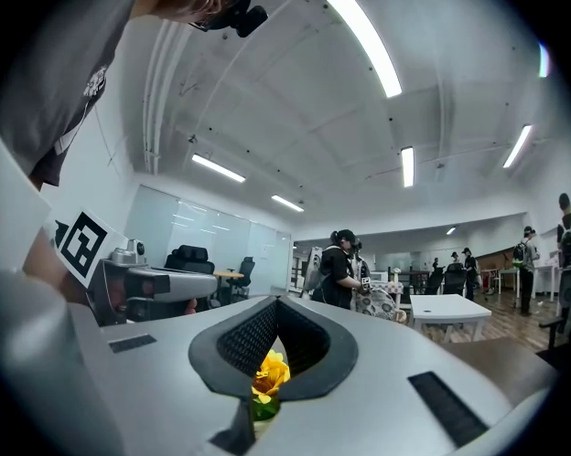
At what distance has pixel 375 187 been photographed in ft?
11.990

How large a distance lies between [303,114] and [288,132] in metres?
0.501

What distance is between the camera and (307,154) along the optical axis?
117.81 inches

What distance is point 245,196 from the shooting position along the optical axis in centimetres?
414.2

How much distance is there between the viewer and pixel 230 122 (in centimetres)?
225.2

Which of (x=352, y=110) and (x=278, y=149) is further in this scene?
(x=278, y=149)

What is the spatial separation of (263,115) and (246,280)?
3864 mm

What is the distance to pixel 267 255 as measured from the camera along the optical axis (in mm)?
4500

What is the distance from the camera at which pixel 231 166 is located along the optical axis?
11.218 feet

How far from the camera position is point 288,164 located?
338.7cm

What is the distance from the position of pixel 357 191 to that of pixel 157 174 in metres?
5.506

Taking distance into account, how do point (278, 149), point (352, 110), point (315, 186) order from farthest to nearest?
point (315, 186) → point (278, 149) → point (352, 110)

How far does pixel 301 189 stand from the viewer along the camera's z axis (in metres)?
4.430

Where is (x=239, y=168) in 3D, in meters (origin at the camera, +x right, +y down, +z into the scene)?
(-1.261, -1.628, 3.495)

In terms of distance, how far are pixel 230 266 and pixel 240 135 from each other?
3.276 m

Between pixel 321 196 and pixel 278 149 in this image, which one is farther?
pixel 321 196

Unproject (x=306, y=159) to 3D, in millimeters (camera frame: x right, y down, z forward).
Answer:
(506, -1674, 3147)

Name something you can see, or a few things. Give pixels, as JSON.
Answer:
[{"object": "bloom", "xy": [268, 373]}]
